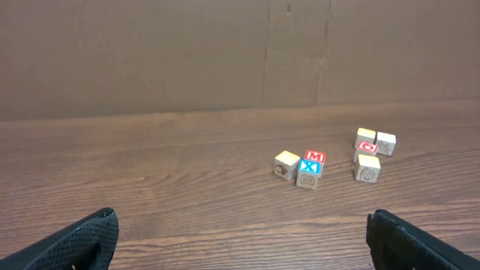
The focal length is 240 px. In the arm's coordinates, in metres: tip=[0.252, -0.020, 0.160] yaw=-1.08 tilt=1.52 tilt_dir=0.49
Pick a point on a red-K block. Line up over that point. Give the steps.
Red-K block: at (313, 156)
Going straight down, the gripper lands: below the image
Error right in the image ≈ 0.120 m
Error up in the image ≈ 0.260 m
Image right, in the arm's axes = (cos(yaw), sin(yaw)) = (cos(-1.08), sin(-1.08)) = (0.471, -0.882)
Image up, in the arm's axes = (-sin(yaw), cos(yaw)) = (0.882, 0.471)
Move = error right × image right + error up × image up = 0.120 × (0.471, -0.882) + 0.260 × (0.882, 0.471) = (0.286, 0.017) m
Target = tip + move = (0.252, -0.020) + (0.286, 0.017) = (0.538, -0.003) m
Length of the move = √(0.286² + 0.017²) = 0.287 m
Lined up before the move (within 0.02 m)? 0.287 ≥ 0.02, so no
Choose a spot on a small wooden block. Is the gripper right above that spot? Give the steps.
Small wooden block: at (367, 166)
Going straight down, the gripper lands: below the image
Error right in the image ≈ 0.197 m
Error up in the image ≈ 0.235 m
Image right, in the arm's axes = (cos(yaw), sin(yaw)) = (cos(-1.08), sin(-1.08)) = (0.471, -0.882)
Image up, in the arm's axes = (-sin(yaw), cos(yaw)) = (0.882, 0.471)
Move = error right × image right + error up × image up = 0.197 × (0.471, -0.882) + 0.235 × (0.882, 0.471) = (0.300, -0.063) m
Target = tip + move = (0.252, -0.020) + (0.300, -0.063) = (0.552, -0.083) m
Length of the move = √(0.300² + (-0.063)²) = 0.307 m
Lined up (within 0.02 m)? 0.307 ≥ 0.02, so no
